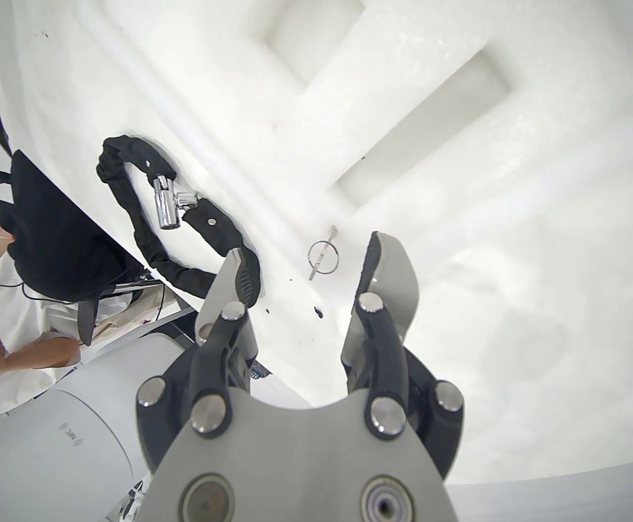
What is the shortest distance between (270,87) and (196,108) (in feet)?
0.192

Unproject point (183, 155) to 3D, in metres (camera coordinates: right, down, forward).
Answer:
(-0.122, -0.098, 0.231)

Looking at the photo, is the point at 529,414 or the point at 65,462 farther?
the point at 65,462

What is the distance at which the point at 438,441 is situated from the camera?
0.205 ft

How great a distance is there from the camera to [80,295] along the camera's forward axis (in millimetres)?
515

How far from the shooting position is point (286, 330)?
0.997ft

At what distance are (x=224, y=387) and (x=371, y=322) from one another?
0.157ft

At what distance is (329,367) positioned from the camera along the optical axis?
30.2 cm

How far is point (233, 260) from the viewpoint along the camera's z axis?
0.377 feet

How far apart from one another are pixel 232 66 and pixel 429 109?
0.367 ft

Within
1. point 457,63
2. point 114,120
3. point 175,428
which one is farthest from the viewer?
point 114,120

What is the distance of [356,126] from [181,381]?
0.443 ft

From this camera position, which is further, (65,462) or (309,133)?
(65,462)

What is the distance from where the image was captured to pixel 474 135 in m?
0.103

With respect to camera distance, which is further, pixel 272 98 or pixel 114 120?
pixel 114 120

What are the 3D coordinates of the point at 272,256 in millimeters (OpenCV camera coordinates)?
(-36, 2, 249)

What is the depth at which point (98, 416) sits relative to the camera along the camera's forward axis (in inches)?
13.12

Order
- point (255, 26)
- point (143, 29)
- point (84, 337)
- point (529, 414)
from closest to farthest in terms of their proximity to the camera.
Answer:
point (255, 26) < point (143, 29) < point (529, 414) < point (84, 337)

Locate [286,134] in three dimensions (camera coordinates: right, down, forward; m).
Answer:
(-0.012, -0.073, 0.142)

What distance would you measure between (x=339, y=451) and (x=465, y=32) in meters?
0.152

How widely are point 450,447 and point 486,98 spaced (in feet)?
0.429

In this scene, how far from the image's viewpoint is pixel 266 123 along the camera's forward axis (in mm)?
143

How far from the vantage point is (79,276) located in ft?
1.603
